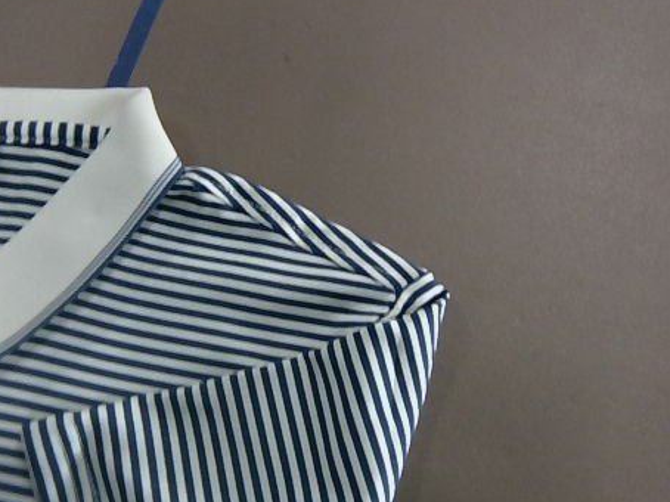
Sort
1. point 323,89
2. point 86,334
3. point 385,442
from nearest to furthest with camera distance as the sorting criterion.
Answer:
1. point 385,442
2. point 86,334
3. point 323,89

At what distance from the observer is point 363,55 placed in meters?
0.325

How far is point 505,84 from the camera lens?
31.9 centimetres

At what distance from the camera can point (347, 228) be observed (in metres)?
0.298

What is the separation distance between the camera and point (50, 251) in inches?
11.18

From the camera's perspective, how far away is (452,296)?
0.943 ft

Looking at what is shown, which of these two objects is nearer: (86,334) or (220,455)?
(220,455)

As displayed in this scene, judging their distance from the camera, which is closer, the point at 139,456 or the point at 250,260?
the point at 139,456

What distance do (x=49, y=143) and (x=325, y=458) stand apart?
0.585ft

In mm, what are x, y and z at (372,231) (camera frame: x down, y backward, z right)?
(-9, -297, 16)

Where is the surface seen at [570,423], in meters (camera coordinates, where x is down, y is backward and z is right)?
(0.069, -0.270, 0.094)

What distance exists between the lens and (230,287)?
27.4 centimetres

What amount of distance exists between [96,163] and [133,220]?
32mm

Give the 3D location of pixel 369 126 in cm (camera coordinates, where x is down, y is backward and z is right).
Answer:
(-5.8, -31.3, 1.6)

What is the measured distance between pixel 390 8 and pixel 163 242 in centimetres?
15.9

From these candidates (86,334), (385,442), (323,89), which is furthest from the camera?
(323,89)

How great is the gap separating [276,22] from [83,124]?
0.103 metres

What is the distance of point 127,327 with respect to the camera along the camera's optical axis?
0.901ft

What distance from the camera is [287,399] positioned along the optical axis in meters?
0.257

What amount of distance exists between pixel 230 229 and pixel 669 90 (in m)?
0.216

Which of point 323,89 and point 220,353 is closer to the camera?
point 220,353

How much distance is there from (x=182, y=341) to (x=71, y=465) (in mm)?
59

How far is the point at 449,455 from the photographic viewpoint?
0.266 metres
